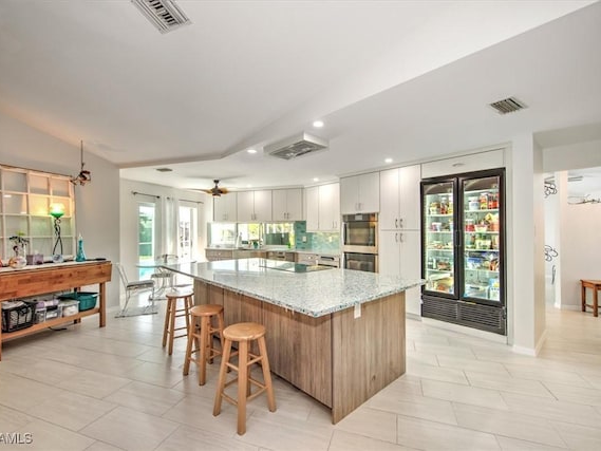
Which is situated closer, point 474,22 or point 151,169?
point 474,22

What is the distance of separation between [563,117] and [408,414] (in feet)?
9.45

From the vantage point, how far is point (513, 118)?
2.59 metres

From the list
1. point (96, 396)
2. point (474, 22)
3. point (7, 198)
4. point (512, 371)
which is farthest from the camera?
point (7, 198)

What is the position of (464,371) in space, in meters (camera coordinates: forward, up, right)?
(2.71, -1.37, 1.54)

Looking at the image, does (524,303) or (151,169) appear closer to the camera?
(524,303)

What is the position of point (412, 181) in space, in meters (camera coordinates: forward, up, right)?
(4.18, 0.65, 1.63)

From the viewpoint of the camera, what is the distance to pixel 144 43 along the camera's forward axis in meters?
1.99

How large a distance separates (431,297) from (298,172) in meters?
2.88

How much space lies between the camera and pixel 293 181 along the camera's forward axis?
5.89 m

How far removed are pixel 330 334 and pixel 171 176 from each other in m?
4.68

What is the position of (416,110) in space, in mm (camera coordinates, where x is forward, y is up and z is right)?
(2373, 953, 958)

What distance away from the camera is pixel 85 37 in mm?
1997

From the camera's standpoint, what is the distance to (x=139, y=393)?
231cm

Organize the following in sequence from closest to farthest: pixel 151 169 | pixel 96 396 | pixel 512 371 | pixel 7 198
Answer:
pixel 96 396, pixel 512 371, pixel 7 198, pixel 151 169

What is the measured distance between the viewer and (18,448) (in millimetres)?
1741

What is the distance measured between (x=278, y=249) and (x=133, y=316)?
10.1 feet

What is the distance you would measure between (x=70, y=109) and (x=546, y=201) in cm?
894

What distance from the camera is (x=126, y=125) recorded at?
10.9ft

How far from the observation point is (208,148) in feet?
13.0

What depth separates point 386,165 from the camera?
443 centimetres

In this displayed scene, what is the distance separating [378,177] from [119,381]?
415 cm

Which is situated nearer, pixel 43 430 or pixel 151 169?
pixel 43 430
